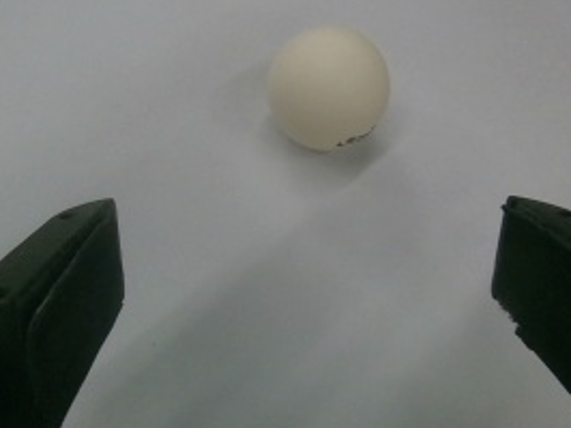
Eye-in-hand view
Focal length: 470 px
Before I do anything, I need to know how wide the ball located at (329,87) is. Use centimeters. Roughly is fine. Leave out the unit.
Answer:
4
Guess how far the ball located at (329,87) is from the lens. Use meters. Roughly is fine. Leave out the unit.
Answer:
0.14
